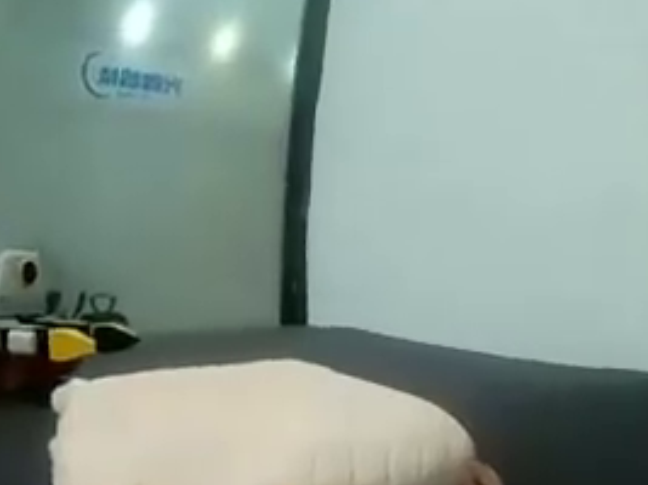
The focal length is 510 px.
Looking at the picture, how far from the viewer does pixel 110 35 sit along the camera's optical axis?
3.380ft

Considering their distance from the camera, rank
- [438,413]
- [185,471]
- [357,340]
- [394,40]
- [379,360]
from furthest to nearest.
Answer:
[394,40], [357,340], [379,360], [438,413], [185,471]

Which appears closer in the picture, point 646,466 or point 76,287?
point 646,466

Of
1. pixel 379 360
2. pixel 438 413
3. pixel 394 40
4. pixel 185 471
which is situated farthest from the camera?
pixel 394 40

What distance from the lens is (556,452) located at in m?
0.299

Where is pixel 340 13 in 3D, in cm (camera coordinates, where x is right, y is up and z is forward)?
(1.0, 59.3, 124.7)

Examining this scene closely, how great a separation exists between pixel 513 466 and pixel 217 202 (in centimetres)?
102.2

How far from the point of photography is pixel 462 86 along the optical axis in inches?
33.42

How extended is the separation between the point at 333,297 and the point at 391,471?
3.207 ft

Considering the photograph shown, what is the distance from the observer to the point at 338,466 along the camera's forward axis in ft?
0.591

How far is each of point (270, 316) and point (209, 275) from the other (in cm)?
19.6

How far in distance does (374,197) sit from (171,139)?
494mm

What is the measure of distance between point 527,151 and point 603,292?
0.247m

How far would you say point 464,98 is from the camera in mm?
842

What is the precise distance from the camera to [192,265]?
1172mm

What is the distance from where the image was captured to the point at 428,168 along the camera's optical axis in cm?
91.3

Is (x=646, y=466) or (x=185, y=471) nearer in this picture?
(x=185, y=471)

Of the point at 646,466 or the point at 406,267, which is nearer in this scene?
the point at 646,466

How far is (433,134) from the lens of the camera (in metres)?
0.908

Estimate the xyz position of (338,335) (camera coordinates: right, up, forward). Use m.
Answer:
(0.025, -0.175, 0.960)

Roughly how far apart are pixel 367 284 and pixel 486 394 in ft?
1.895

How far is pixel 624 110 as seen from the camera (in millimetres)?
575

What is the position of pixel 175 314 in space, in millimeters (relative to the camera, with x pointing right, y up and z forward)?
(-349, -153, 1148)
